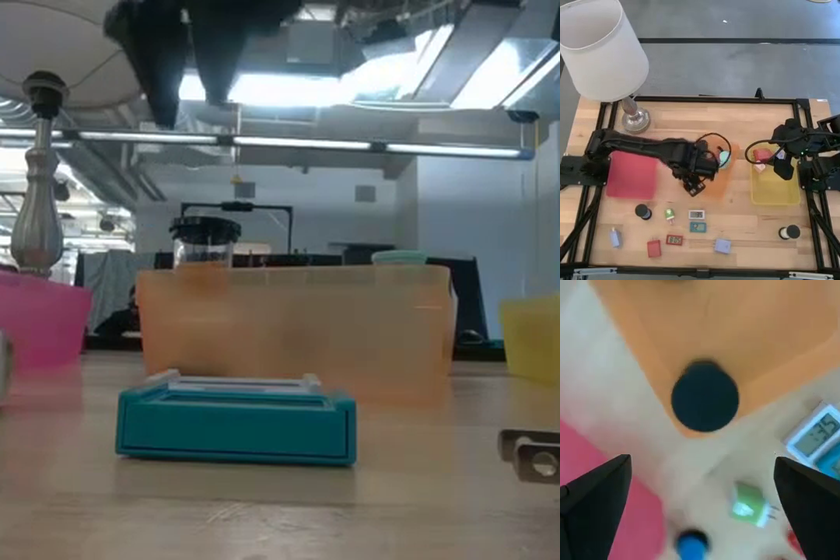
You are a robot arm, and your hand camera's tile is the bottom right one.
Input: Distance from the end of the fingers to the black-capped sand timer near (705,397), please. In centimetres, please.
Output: 7.1
